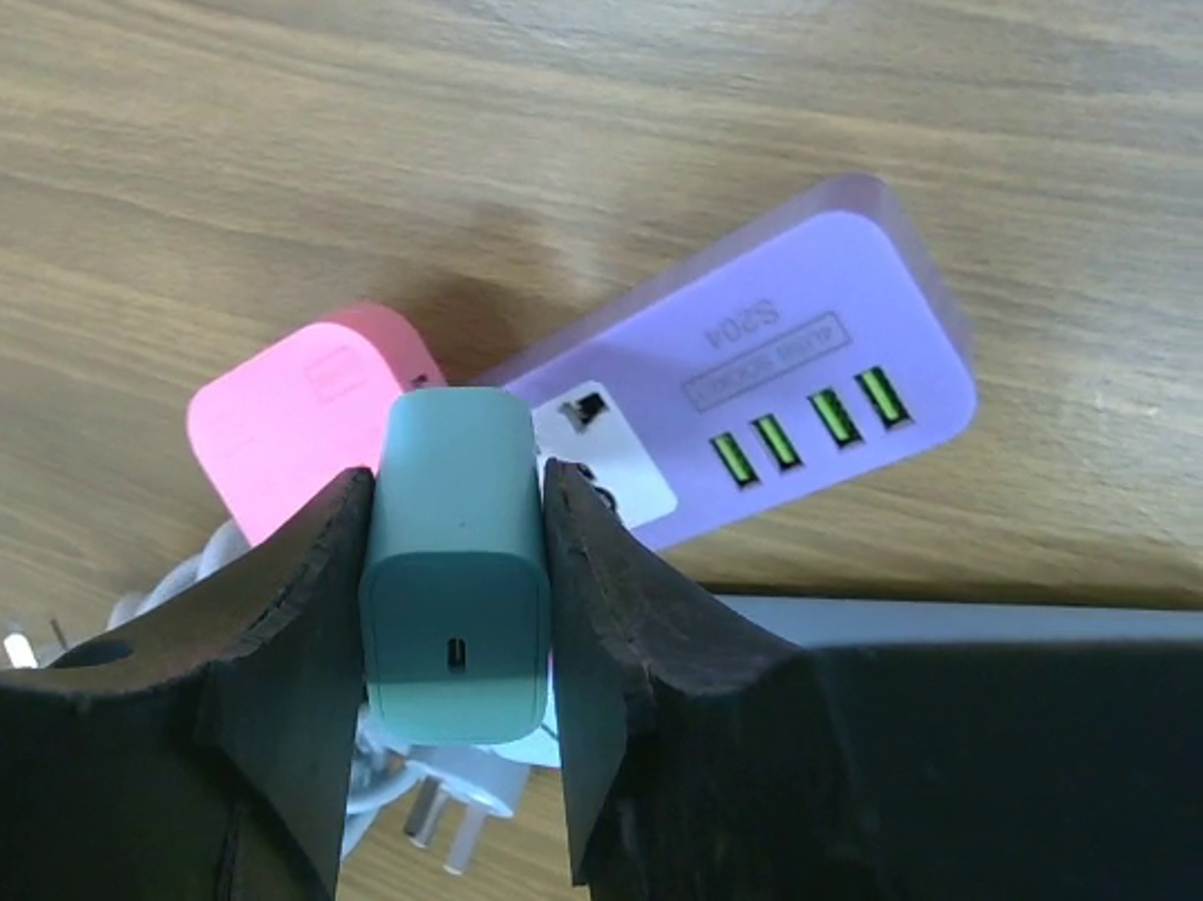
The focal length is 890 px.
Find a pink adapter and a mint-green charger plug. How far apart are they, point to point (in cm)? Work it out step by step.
Pink adapter: at (291, 419), depth ≈ 20.1 cm
Mint-green charger plug: at (455, 604), depth ≈ 12.6 cm
Offset across the image ≈ 4.6 cm
Depth offset = 20.1 - 12.6 = 7.5 cm
Straight-line distance = sqrt(offset across the image^2 + depth offset^2) = sqrt(4.6^2 + 7.5^2) = 8.8 cm
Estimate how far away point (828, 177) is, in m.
0.177
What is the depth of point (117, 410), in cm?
29.7
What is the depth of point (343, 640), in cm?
11.8
